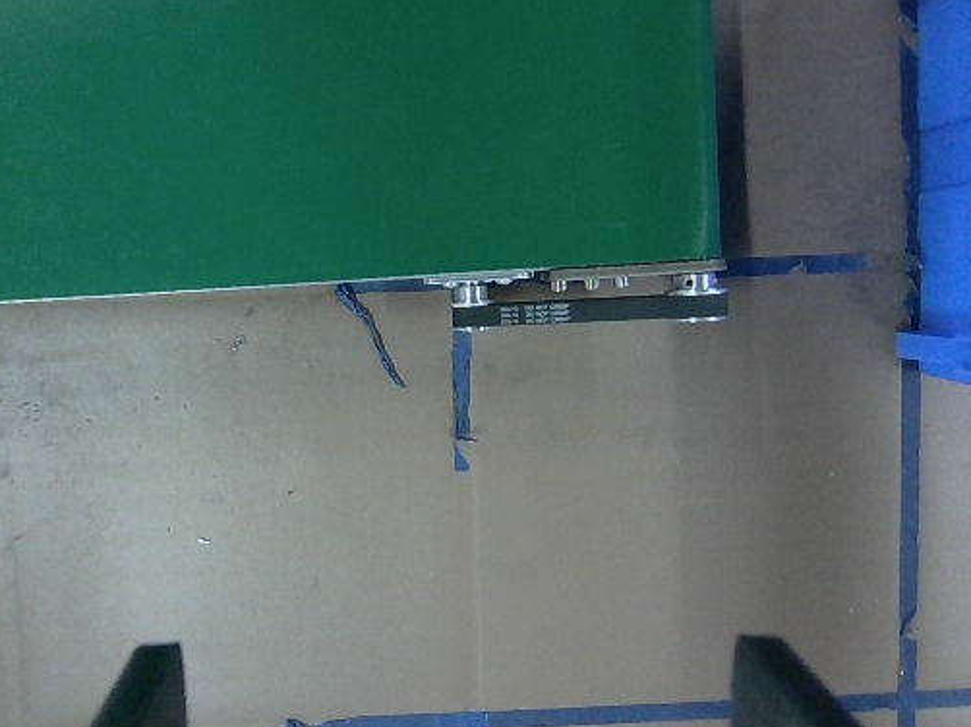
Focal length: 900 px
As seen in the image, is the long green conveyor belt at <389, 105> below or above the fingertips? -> In the image, the long green conveyor belt at <389, 105> is above the fingertips.
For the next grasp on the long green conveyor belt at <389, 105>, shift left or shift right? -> The long green conveyor belt at <389, 105>? left.
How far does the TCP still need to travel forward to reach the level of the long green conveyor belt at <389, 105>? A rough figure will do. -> About 10 in, forward only.
